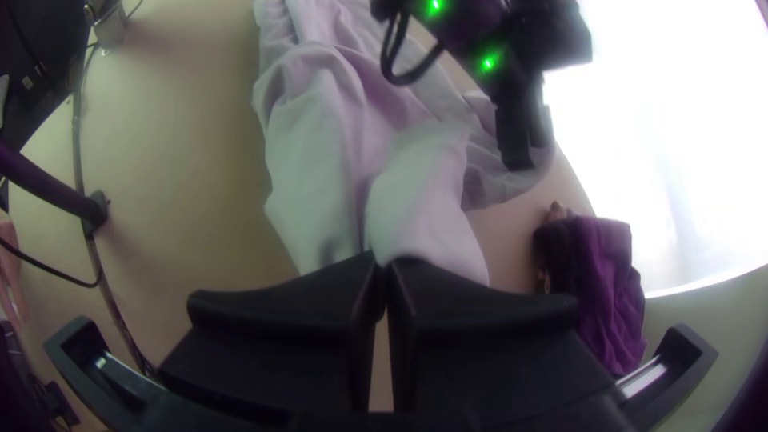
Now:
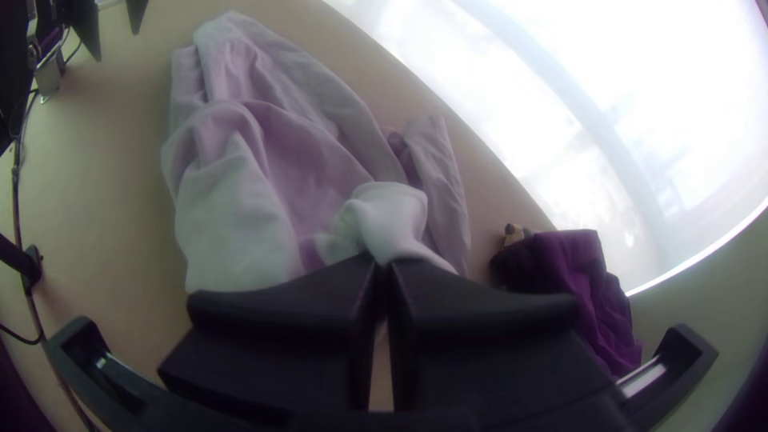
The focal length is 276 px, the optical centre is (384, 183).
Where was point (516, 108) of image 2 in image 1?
[576, 92]
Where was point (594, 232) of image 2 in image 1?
[627, 225]
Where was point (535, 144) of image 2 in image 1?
[590, 130]
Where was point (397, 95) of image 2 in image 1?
hidden
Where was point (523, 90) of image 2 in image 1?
[585, 76]
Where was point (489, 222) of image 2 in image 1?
[538, 196]
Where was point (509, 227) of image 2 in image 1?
[554, 204]
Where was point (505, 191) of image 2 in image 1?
[556, 170]
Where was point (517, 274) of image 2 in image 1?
[555, 248]
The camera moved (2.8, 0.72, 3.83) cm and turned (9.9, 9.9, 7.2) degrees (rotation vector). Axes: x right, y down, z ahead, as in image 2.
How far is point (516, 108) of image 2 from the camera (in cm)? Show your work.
Match in image 1: (576, 92)
Lens distortion: too large to triangulate
Estimated depth: about 62.4 cm
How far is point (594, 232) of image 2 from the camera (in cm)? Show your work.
Match in image 1: (627, 225)
Lens distortion: too large to triangulate
Estimated depth: about 33.5 cm
